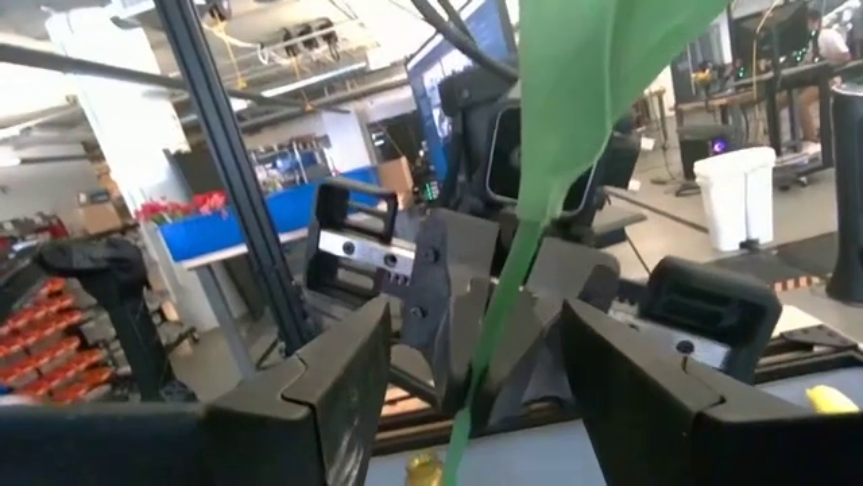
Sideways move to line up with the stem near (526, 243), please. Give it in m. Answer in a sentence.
The left/right displacement of the stem near (526, 243) relative to the tool tip is 0.012 metres to the right.
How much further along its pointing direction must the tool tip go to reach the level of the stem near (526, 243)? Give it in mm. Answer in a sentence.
Moving straight along its axis, the tool tip reaches the level of the stem near (526, 243) after 5 millimetres.
